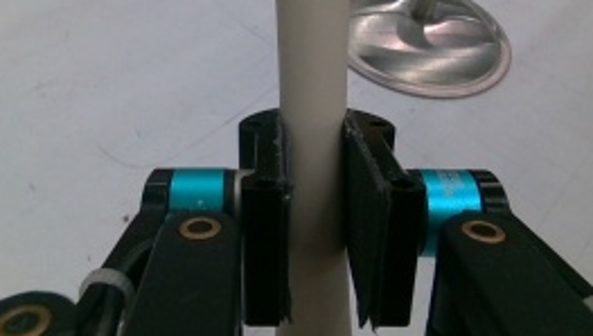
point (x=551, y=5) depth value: 0.435 m
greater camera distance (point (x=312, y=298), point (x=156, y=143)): point (x=156, y=143)
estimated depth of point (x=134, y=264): 0.071 m
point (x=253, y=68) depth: 0.338 m
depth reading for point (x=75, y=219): 0.252 m
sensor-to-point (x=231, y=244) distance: 0.068 m
